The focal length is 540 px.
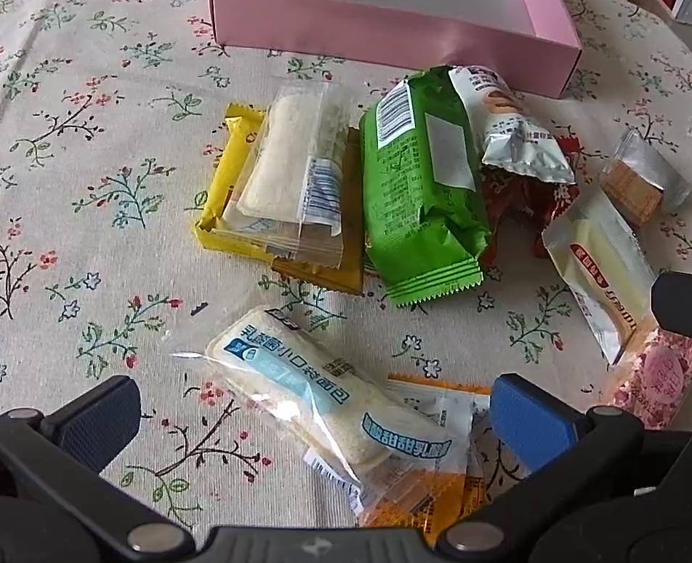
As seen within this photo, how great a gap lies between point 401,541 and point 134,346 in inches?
7.55

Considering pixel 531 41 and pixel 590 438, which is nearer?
pixel 590 438

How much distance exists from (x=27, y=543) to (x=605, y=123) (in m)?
0.394

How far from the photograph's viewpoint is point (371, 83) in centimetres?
33.4

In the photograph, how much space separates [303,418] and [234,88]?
215mm

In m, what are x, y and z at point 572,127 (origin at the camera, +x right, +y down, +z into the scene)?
(0.155, -0.102, 0.336)

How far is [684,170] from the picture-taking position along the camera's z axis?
0.330 metres

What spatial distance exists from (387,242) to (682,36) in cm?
133.7

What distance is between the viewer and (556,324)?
25.6 centimetres

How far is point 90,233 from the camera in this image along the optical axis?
25.3 centimetres

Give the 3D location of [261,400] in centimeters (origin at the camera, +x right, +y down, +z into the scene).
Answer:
(-3.2, 4.6, 20.3)

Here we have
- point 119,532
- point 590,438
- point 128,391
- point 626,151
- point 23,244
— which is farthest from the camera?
point 626,151

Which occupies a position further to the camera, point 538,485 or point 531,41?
point 531,41

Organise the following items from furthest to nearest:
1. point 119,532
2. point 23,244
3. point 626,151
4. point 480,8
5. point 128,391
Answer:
point 480,8 → point 626,151 → point 23,244 → point 128,391 → point 119,532

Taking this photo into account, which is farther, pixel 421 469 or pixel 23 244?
pixel 23 244

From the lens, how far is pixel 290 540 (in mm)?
62

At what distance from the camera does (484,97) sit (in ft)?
0.904

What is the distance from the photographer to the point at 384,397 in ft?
0.671

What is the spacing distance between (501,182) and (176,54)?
230mm

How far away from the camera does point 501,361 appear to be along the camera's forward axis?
0.242m

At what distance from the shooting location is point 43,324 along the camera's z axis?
0.740 feet

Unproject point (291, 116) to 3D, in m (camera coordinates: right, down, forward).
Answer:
(-0.025, -0.079, 0.249)

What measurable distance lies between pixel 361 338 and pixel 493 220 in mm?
86
